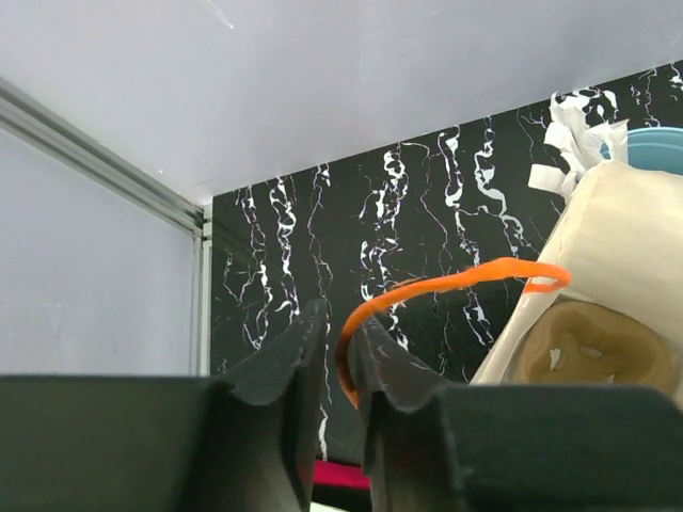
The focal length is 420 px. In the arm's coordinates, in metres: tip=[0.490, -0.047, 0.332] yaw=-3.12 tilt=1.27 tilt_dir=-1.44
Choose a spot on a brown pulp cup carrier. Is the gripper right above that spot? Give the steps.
Brown pulp cup carrier: at (582, 341)
Going straight down, the gripper lands at: (441, 389)
Error right in the picture ≈ 0.131 m
Error up in the picture ≈ 0.035 m
Picture right, in the arm's axes = (cos(yaw), sin(yaw)) = (cos(-3.12), sin(-3.12)) = (-1.000, -0.022)
Picture up, in the arm's axes = (-sin(yaw), cos(yaw)) = (0.022, -1.000)
Move = error right × picture right + error up × picture up = 0.131 × (-1.000, -0.022) + 0.035 × (0.022, -1.000) = (-0.130, -0.038) m
Target = tip + move = (0.490, -0.047) + (-0.130, -0.038) = (0.360, -0.085) m
Length of the move = √((-0.130)² + (-0.038)²) = 0.135 m
Lined up (within 0.02 m)? 0.135 ≥ 0.02, so no
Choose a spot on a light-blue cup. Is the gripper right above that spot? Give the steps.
Light-blue cup: at (655, 148)
Going straight down, the gripper lands at: (441, 389)
Error right in the picture ≈ 0.184 m
Error up in the picture ≈ 0.153 m
Picture right, in the arm's axes = (cos(yaw), sin(yaw)) = (cos(-3.12), sin(-3.12)) = (-1.000, -0.022)
Picture up, in the arm's axes = (-sin(yaw), cos(yaw)) = (0.022, -1.000)
Move = error right × picture right + error up × picture up = 0.184 × (-1.000, -0.022) + 0.153 × (0.022, -1.000) = (-0.181, -0.157) m
Target = tip + move = (0.490, -0.047) + (-0.181, -0.157) = (0.309, -0.204) m
Length of the move = √((-0.181)² + (-0.157)²) = 0.240 m
Lined up (within 0.02 m)? 0.240 ≥ 0.02, so no
